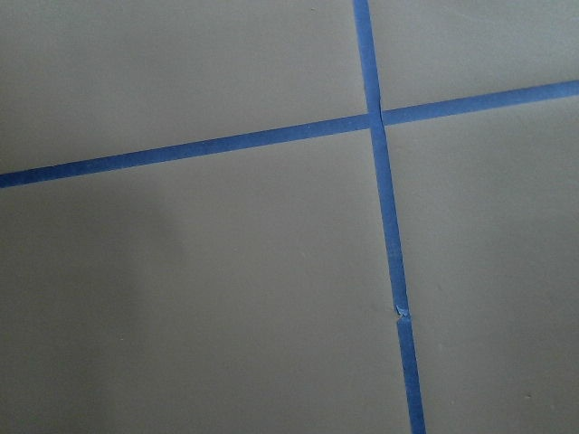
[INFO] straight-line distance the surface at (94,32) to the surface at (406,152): 23.4 cm
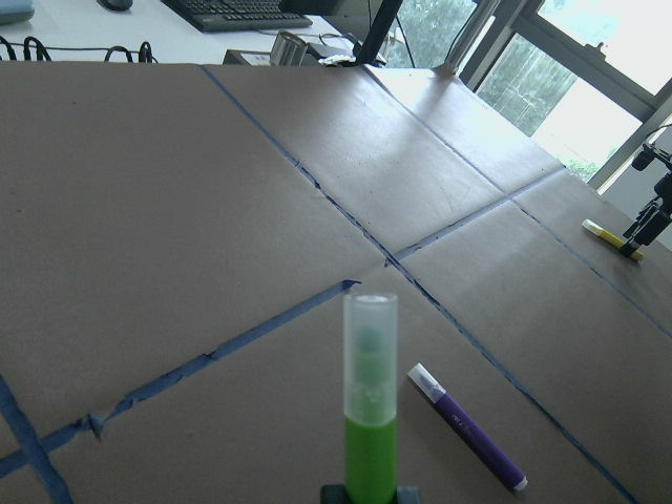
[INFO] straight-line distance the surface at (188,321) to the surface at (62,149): 22.0 cm
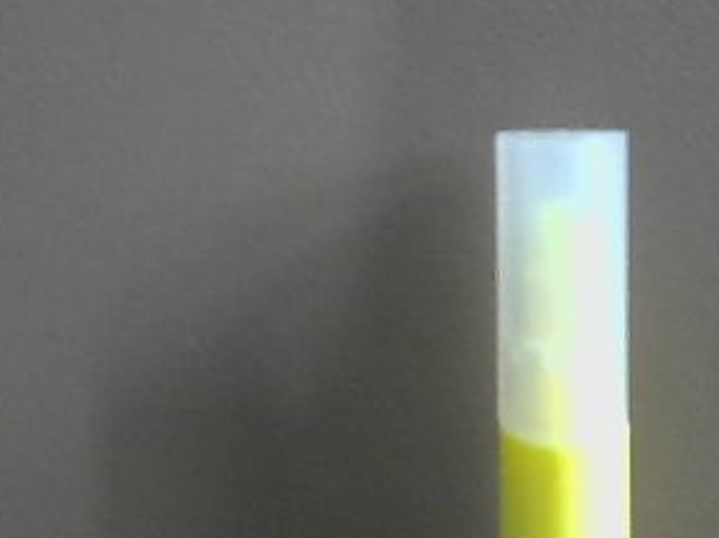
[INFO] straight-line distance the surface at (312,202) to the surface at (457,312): 2.3 cm
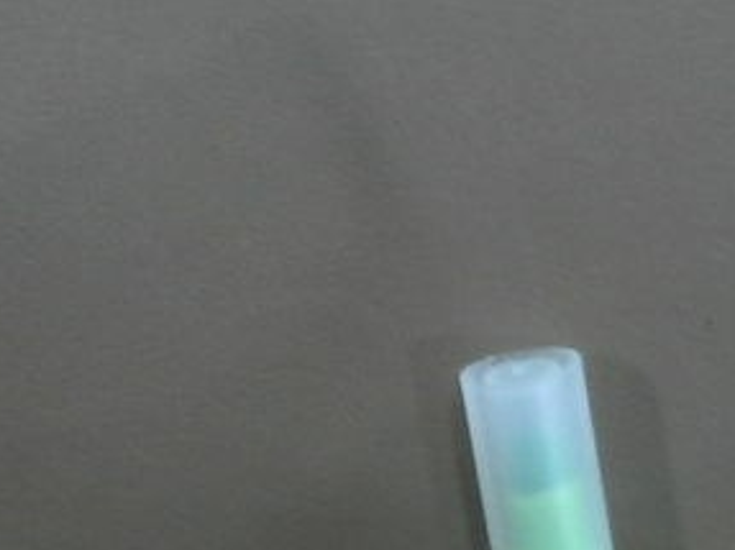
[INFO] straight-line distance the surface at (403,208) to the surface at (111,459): 5.1 cm
